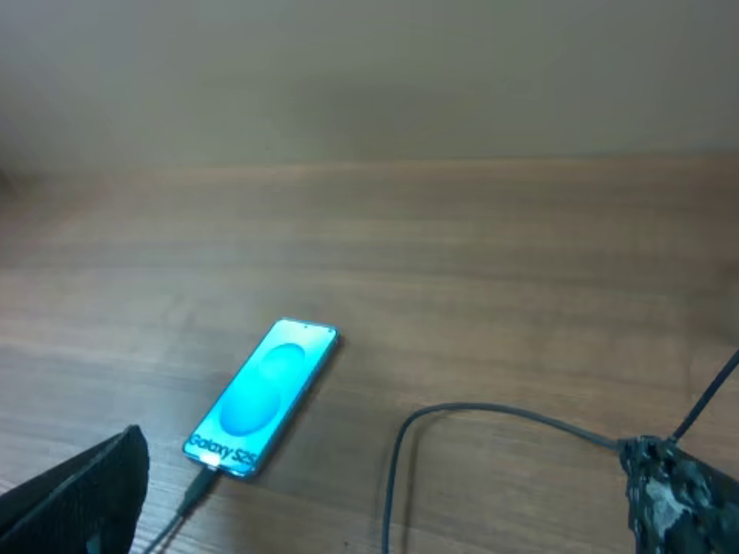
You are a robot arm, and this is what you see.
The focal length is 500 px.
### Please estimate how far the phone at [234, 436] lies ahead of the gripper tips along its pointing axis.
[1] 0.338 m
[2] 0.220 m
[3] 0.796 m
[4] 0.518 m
2

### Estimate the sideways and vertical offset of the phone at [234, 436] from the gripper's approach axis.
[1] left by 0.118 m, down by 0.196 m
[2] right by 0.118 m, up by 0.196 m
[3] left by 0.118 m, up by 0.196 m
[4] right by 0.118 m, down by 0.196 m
1

